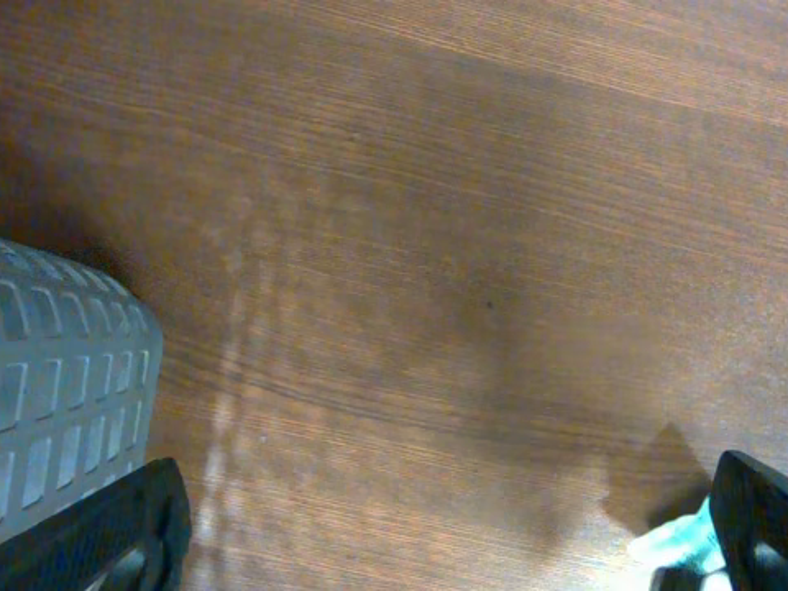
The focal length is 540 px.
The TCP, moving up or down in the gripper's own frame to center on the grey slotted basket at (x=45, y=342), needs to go 1.7 in down.
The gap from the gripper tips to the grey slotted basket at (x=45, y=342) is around 8.5 in.
